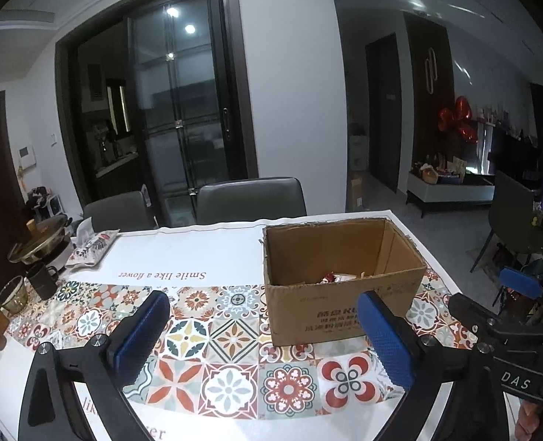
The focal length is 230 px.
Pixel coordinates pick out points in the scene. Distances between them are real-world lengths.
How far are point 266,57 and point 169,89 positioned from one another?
0.677 metres

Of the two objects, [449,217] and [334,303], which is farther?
[449,217]

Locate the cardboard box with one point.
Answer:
[344, 284]

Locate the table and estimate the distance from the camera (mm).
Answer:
(229, 246), 622 mm

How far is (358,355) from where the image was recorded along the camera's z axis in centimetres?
30.4

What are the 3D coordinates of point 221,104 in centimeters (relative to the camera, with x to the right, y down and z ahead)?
(-31.7, -74.5, 130.1)

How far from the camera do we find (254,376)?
0.292 metres

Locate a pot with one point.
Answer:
(42,240)

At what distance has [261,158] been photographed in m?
1.401

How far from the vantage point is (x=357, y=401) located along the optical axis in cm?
23.3

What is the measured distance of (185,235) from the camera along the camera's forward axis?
0.694 meters

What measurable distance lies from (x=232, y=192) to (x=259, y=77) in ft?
2.774

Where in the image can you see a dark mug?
(44, 282)

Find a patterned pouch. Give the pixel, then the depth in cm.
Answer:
[90, 248], 55.6 cm

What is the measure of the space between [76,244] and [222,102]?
1169mm

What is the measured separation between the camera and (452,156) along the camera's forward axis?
6.490 ft

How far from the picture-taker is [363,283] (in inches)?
10.36

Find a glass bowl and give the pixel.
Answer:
(13,295)

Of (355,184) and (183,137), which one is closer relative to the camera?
(183,137)

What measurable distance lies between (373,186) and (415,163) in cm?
79.6

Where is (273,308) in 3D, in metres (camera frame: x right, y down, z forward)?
(0.003, 0.115, 0.281)

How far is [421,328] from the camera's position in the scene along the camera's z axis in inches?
12.59
